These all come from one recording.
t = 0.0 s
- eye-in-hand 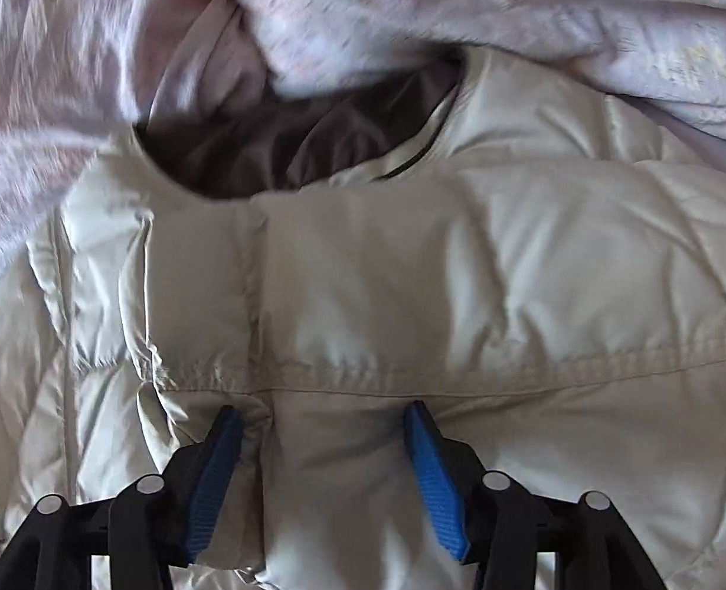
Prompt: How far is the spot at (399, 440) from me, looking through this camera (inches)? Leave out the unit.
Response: 4.5

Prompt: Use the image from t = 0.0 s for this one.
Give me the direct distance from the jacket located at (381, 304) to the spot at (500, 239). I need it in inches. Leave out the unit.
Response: 2.1

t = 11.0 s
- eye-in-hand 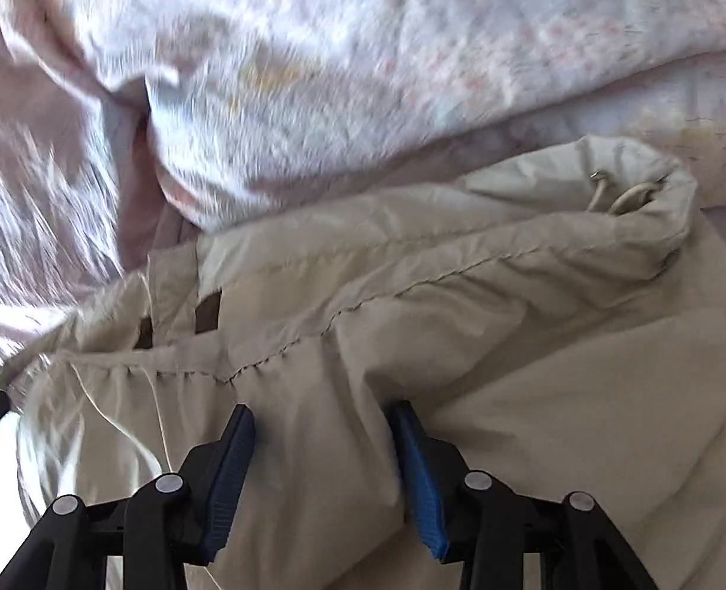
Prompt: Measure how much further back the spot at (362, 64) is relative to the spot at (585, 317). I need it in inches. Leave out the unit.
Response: 1.8

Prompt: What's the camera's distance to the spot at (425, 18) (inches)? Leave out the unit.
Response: 6.1

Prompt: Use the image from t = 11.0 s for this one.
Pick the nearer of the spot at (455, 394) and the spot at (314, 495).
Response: spot at (314, 495)

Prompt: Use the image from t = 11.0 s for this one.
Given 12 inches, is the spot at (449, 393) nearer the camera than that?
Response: yes

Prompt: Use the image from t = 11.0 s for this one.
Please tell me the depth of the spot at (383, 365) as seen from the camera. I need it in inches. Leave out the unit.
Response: 4.8

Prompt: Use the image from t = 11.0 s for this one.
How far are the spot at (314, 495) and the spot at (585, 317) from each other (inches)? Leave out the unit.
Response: 5.2

